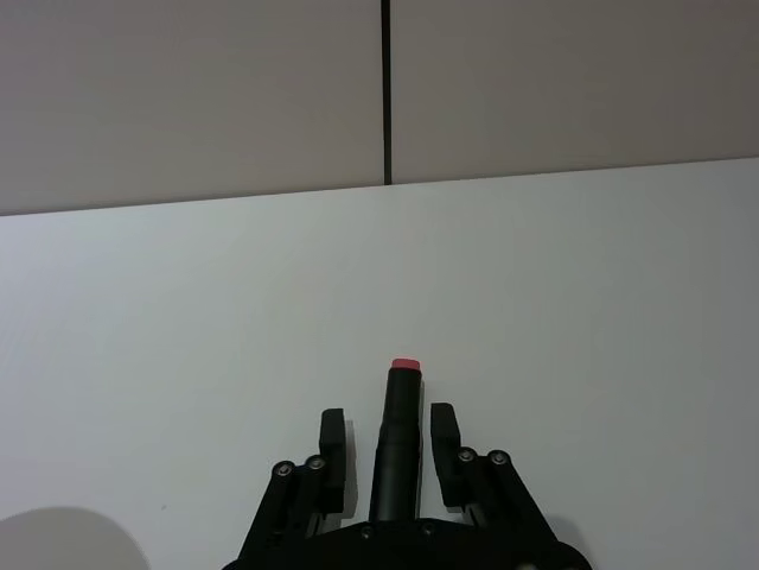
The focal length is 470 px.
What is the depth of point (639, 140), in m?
0.276
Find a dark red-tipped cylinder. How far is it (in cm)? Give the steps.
Position in the image: (399, 444)
Edge pixels: (378, 439), (420, 441)
Size in pixels = sqrt((420 - 378)^2 + (441 - 439)^2) = 42 px
Actual size ≈ 1.5 cm
Distance = focal length * actual size / size in pixels = 470 * 1.5 / 42 = 16.8 cm
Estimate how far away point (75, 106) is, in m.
0.233
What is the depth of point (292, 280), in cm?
23.9
